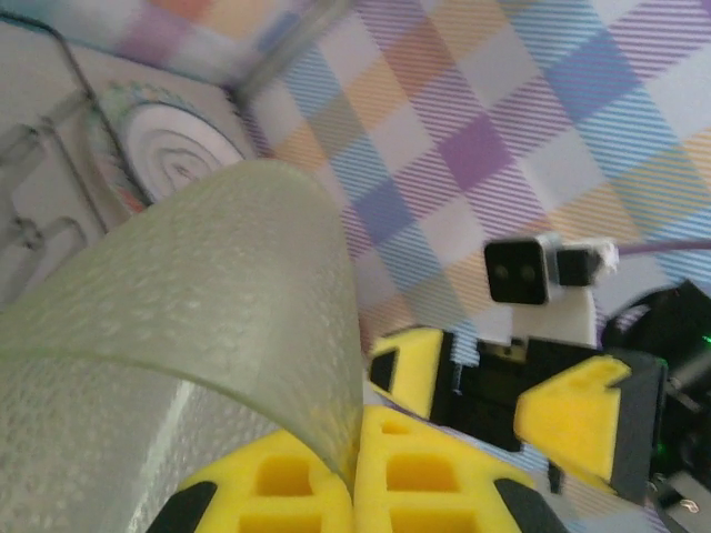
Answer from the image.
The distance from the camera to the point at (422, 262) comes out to 723 millimetres.
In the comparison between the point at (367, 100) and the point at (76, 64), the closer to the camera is the point at (76, 64).
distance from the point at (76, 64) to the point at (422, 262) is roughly 547 millimetres
